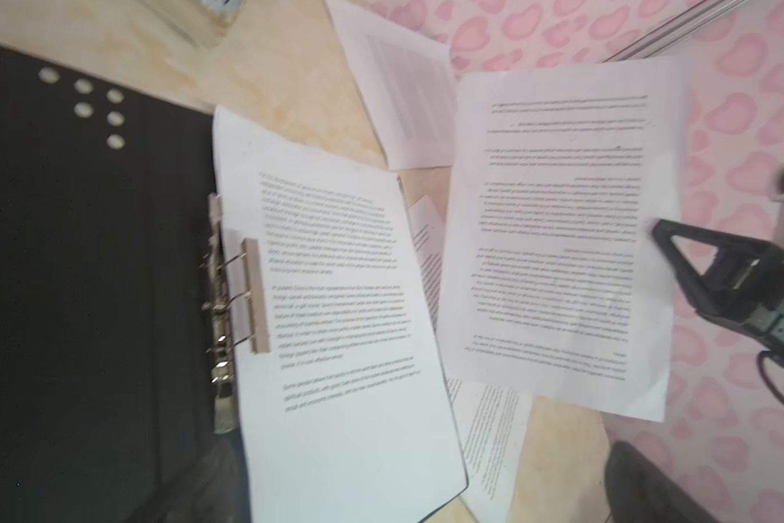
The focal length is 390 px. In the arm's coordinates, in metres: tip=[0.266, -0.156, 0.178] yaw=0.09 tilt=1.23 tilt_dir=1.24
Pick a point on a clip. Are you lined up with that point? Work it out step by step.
Clip: pixel (243, 292)
Where the gripper would land, going straight down: (151, 487)
Error right in the picture ~ 0.014 m
Error up in the picture ~ 0.096 m
Picture right, in the arm's axes = (cos(yaw), sin(yaw)) = (cos(0.09), sin(0.09)) = (0.996, 0.090)
Picture up, in the arm's axes = (-sin(yaw), cos(yaw)) = (-0.090, 0.996)
Move = error right * picture right + error up * picture up = 0.014 * (0.996, 0.090) + 0.096 * (-0.090, 0.996) = (0.005, 0.097) m
Target = tip + move = (0.266, -0.156) + (0.005, 0.097) = (0.271, -0.059) m
Distance to move = sqrt(0.005**2 + 0.097**2) = 0.097 m
Lined up (within 0.02 m)? 0.097 >= 0.02, so no
